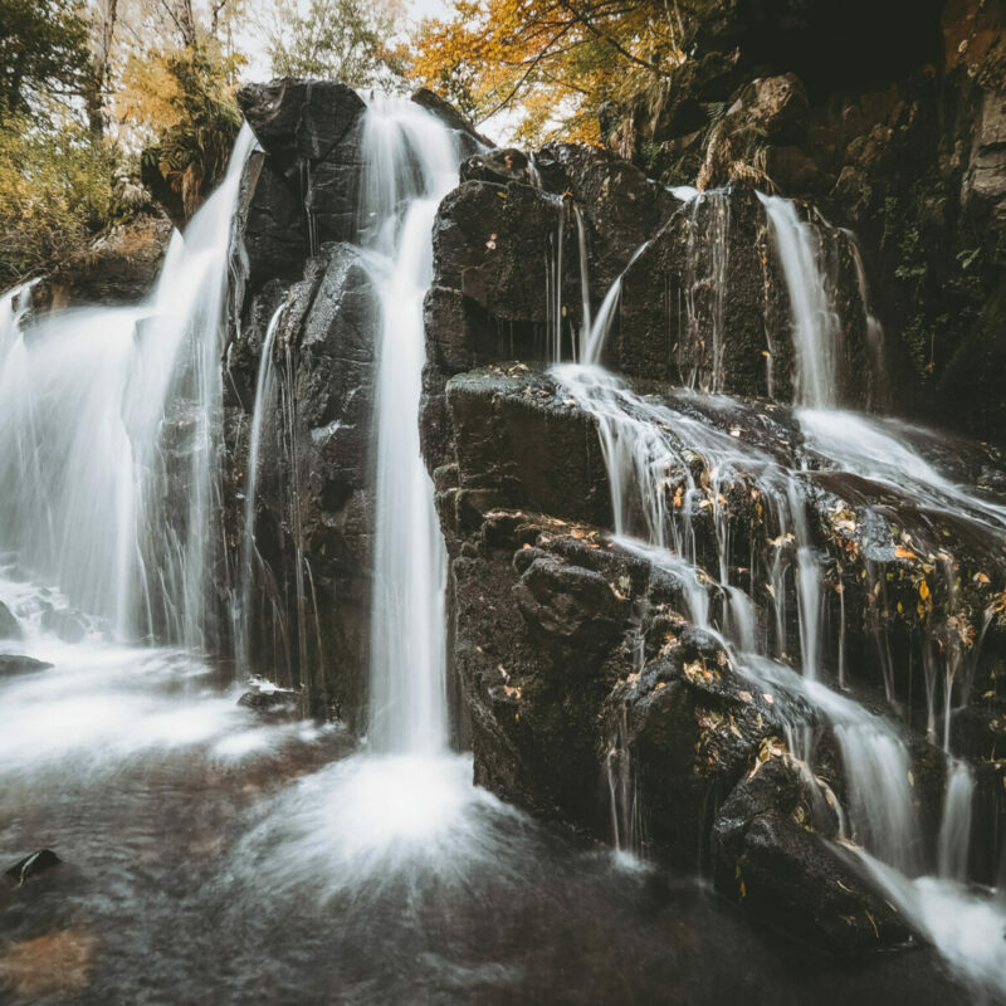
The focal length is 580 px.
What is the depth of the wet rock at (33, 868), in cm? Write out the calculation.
Opposite edges: (5, 879), (57, 853)
True size ≈ 37.1 cm
Size in the image = √((57 - 5)² + (879 - 853)²) = 58 px
Distance = focal length × true size / size in the image = 580 × 37.1 / 58 = 371.0 cm
